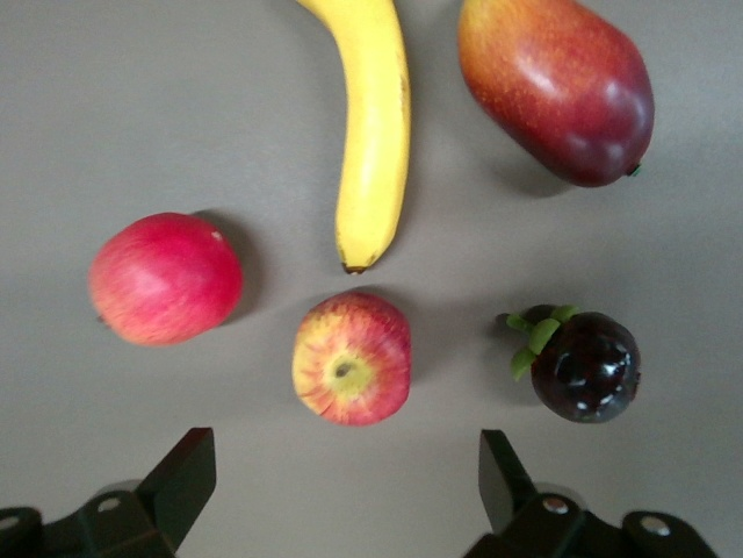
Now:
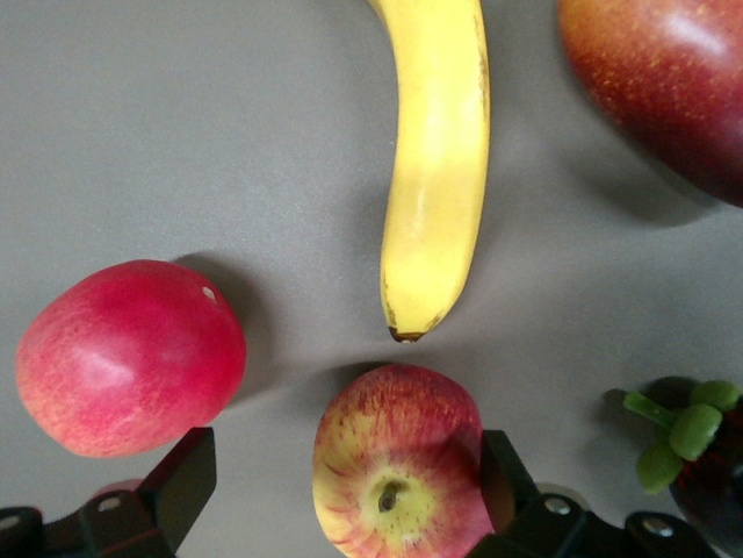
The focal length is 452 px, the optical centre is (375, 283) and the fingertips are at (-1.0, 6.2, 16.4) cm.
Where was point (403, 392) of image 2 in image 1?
[361, 305]
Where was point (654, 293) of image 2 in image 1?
[531, 246]
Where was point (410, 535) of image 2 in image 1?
[352, 395]
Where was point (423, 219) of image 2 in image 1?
[363, 187]
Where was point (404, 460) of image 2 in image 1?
[356, 346]
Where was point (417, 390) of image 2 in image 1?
[370, 305]
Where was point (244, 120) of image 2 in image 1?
[242, 112]
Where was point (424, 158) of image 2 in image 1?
[364, 146]
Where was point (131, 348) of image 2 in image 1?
[167, 267]
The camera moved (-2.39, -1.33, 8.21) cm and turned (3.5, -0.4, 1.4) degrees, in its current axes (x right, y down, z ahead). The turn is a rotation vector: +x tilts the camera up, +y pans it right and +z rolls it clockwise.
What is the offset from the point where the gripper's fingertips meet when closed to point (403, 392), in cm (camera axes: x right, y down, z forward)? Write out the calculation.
Same point in image 1: (361, 305)
Lens distortion: small
Without the rotation = (361, 305) rotated by (-3.5, 0.4, -1.4) degrees = (365, 333)
Disparity in y = 333 - 392 = -59 px
Pixels from centre = 333 - 283 = 50 px
Depth = (focal length * move down - pixels from centre * move ahead) / disparity = (452 * (-1.33) - 50 * 8.21) / (-59) = (-601.16 - 410.5) / (-59) = -1011.66 / (-59) = 17.1 cm
Right of the camera = (x - centre x) * depth / focal length = (403 - 375) * 17.1 / 452 = 1.1 cm
Down from the camera = (y - centre y) * depth / focal length = (392 - 283) * 17.1 / 452 = 4.1 cm
From the fingertips = (right, down, depth) - fingertips = (1.1, 4.1, 17.1) - (-1.0, 6.2, 16.4) = (2.1, -2.1, 0.7) cm
Would closing now pinch that exact spot? no
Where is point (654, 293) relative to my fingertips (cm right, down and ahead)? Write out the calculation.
Same point in image 1: (531, 246)
Lens distortion: small
Without the rotation = (531, 246) rotated by (-3.5, 0.4, -1.4) degrees = (533, 270)
Disparity in x = 533 - 654 = -121 px
Pixels from centre = 533 - 375 = 158 px
Depth = (focal length * move right - pixels from centre * move ahead) / disparity = (452 * (-2.39) - 158 * 8.21) / (-121) = (-1080.28 - 1297.18) / (-121) = -2377.46 / (-121) = 19.6 cm
Right of the camera = (x - centre x) * depth / focal length = (654 - 375) * 19.6 / 452 = 12.1 cm
Down from the camera = (y - centre y) * depth / focal length = (293 - 283) * 19.6 / 452 = 0.4 cm
From the fingertips = (right, down, depth) - fingertips = (12.1, 0.4, 19.6) - (-1.0, 6.2, 16.4) = (13.1, -5.8, 3.2) cm
Would closing now pinch that exact spot? no
